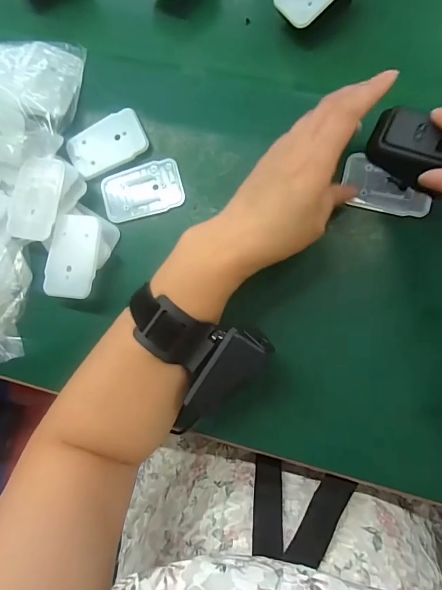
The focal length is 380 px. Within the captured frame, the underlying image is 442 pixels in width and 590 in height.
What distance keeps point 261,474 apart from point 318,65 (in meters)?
0.361

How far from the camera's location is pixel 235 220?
24.6 cm

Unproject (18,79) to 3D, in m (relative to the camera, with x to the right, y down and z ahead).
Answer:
(-0.166, -0.176, 0.314)

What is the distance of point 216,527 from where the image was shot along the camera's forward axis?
31.4 cm

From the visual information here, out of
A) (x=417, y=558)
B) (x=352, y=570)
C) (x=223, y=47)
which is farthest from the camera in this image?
(x=223, y=47)

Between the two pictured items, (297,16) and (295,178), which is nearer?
(295,178)

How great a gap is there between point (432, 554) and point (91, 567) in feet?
0.934

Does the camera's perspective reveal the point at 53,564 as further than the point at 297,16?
No

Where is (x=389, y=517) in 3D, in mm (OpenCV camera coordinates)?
(144, 190, 326)

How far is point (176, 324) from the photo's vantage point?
0.243 m

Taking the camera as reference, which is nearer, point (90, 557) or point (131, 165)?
point (90, 557)

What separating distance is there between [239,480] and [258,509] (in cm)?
4.2

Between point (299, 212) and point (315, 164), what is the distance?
30 millimetres

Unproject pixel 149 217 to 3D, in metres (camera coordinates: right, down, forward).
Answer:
(-0.061, -0.067, 0.329)

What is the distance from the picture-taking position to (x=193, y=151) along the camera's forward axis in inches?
12.98

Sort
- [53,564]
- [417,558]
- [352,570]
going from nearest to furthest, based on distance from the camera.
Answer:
1. [53,564]
2. [352,570]
3. [417,558]

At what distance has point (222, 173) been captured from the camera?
0.326 metres

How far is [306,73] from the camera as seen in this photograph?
1.080 ft

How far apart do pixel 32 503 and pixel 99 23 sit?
395mm

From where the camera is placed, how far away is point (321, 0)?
1.003 feet

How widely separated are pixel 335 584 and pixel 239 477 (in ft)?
0.476

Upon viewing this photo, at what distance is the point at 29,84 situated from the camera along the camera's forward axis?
0.316 meters

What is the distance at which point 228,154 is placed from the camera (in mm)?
326
